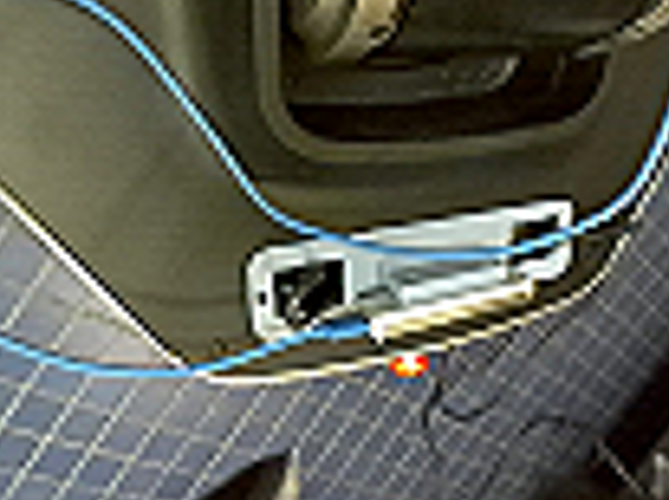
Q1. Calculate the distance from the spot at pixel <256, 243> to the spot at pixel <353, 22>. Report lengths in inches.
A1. 5.0

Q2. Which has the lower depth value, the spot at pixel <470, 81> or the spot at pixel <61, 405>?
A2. spot at pixel <470, 81>

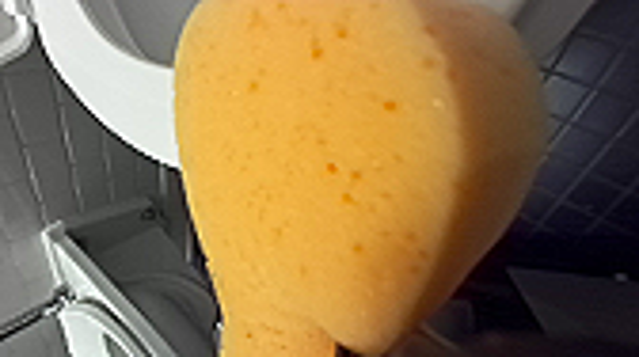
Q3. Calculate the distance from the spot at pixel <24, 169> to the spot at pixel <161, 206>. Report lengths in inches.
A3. 16.1

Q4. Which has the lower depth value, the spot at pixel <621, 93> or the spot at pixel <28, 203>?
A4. spot at pixel <621, 93>

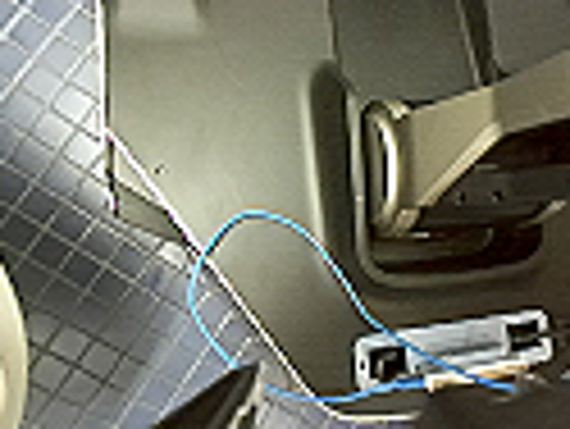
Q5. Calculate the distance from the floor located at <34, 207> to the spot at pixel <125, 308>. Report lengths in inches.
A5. 8.1

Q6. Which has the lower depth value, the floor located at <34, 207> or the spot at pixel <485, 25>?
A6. spot at pixel <485, 25>

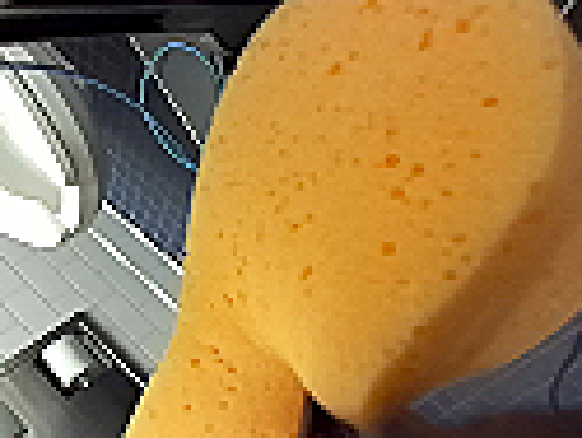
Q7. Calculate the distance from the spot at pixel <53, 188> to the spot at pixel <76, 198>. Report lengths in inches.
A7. 5.3

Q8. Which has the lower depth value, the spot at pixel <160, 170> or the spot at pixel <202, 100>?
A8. spot at pixel <202, 100>

